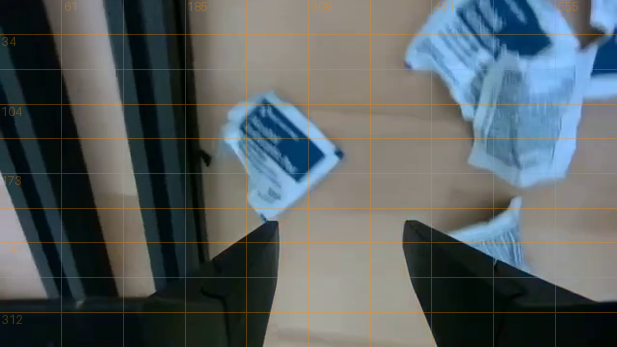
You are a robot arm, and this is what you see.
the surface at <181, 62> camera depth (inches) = 4
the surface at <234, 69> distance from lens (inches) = 5
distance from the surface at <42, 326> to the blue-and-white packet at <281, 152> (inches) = 4
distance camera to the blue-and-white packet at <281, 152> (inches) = 5
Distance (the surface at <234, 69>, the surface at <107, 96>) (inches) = 2
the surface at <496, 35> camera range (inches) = 4
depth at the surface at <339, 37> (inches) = 5
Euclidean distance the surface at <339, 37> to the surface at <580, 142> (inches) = 4
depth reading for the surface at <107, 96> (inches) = 5
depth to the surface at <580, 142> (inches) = 5
